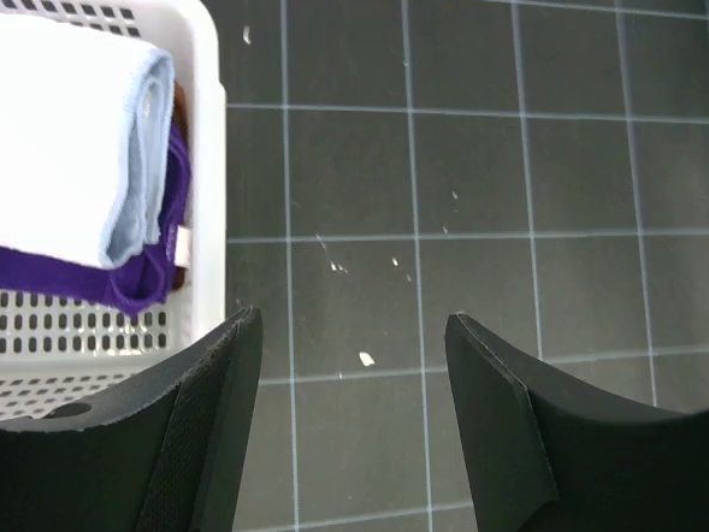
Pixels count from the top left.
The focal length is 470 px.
Query: At what distance from the camera does the pale towel near (63, 140) appear (mm)? Answer in JSON.
Result: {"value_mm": 245}
Query: Give me the range from the camera to the purple towel near (51, 278). Report lengths in mm. Answer in JSON.
Result: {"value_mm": 287}
Query: Along the viewing direction, how far away is the basket near (201, 43) (mm)? Answer in JSON.
Result: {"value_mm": 264}
Query: Which sits closer to the camera, pixel (302, 90) or pixel (24, 70), in this frame? Answer in JSON.
Result: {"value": "pixel (24, 70)"}
Query: Give an estimate of the distance between the purple towel near (51, 278) and the basket near (201, 43). Report lengths in mm. Answer in JSON.
Result: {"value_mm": 166}
Query: Say the depth of pixel (479, 401). Report lengths in mm. Answer in JSON.
Result: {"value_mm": 109}
Query: Estimate the camera's range to pixel (99, 131). Report lengths in mm. Answer in JSON.
Result: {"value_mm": 242}
